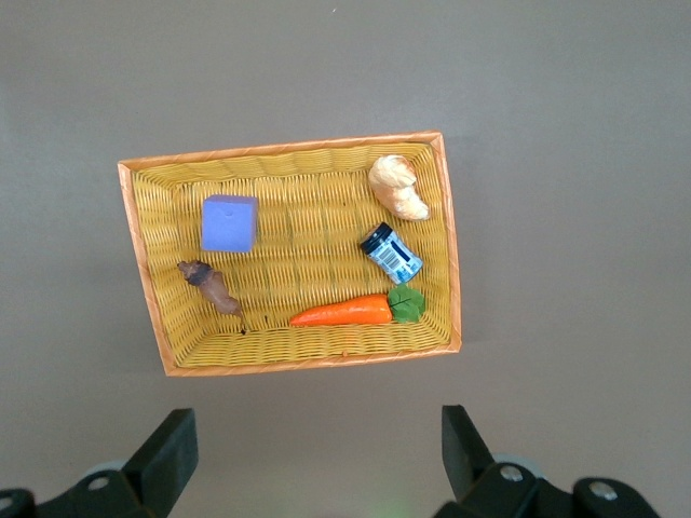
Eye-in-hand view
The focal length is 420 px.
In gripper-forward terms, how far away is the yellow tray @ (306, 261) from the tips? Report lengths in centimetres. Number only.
41.9
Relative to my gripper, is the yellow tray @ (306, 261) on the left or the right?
left
